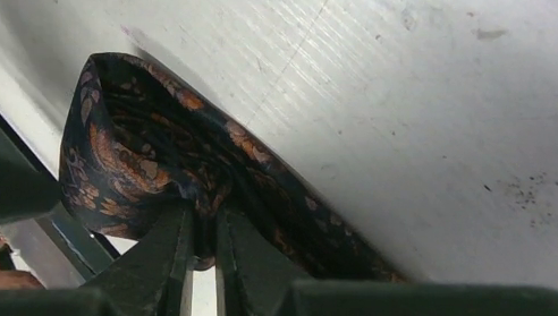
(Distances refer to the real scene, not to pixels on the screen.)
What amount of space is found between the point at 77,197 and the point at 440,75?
0.105 m

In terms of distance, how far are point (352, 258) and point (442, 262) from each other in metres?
0.022

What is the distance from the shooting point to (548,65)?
72 mm

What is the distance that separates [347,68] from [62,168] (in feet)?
0.297

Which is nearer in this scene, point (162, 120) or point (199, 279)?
point (162, 120)

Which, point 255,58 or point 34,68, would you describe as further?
point 34,68

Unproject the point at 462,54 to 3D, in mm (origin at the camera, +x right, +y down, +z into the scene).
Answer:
(28, -16, 79)

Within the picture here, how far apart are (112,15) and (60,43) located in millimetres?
49

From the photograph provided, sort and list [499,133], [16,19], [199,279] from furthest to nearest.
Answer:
1. [199,279]
2. [16,19]
3. [499,133]

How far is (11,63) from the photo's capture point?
22.7cm

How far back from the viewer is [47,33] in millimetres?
177

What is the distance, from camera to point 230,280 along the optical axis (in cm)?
9.1

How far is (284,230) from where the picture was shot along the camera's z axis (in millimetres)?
132

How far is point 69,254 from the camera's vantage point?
40.3 centimetres

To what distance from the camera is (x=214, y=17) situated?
0.361 feet

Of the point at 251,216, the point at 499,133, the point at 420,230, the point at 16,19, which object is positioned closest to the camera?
the point at 499,133

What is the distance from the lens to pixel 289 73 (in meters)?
0.105

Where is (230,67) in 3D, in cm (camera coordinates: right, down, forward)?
(-1.2, -2.2, 11.7)

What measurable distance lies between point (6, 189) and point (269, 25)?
131mm

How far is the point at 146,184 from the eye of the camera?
0.123 m

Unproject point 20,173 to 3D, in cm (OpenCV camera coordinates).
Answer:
(-10.1, 0.6, 18.2)

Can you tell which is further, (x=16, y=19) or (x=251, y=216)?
(x=16, y=19)

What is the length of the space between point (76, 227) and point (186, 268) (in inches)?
10.78
